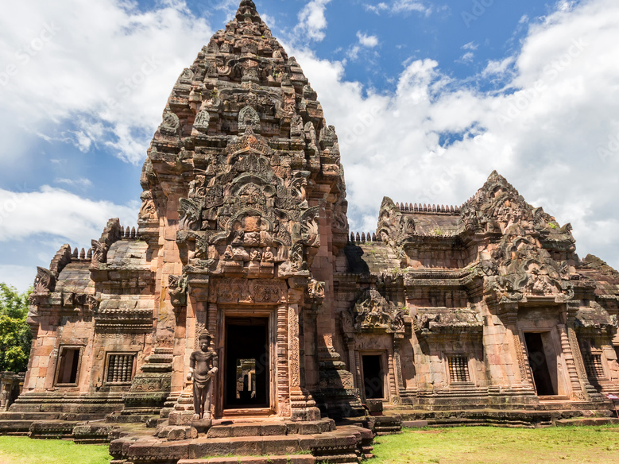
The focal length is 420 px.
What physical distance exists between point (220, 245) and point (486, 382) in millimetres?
12762

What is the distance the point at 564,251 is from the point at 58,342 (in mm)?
22887

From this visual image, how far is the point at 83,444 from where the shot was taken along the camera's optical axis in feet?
36.1

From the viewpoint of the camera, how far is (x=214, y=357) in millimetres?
8596

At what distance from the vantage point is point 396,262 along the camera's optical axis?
19.0 meters

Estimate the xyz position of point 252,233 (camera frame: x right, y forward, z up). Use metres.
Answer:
(-1.27, 9.50, -0.04)

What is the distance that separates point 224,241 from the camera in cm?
947

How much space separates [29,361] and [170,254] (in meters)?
8.98

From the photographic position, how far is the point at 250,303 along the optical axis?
31.1ft

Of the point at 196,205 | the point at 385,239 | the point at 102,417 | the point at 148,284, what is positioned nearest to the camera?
the point at 196,205

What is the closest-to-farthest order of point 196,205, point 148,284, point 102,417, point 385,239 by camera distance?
point 196,205 < point 102,417 < point 148,284 < point 385,239

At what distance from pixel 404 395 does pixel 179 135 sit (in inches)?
493

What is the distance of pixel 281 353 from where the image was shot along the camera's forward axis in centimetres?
910

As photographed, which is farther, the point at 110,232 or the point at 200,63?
the point at 110,232

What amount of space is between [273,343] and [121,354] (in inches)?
370

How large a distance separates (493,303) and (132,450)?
13.7 metres

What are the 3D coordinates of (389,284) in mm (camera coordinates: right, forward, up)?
(3405, 17767, -2233)

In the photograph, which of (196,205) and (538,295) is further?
(538,295)

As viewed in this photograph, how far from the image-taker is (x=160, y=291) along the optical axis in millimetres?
11782

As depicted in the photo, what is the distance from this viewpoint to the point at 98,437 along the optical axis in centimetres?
1104

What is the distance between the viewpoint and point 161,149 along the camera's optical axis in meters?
12.9

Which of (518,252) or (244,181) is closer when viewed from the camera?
(244,181)

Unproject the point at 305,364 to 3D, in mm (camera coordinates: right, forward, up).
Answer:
(-94, 10832, -3391)
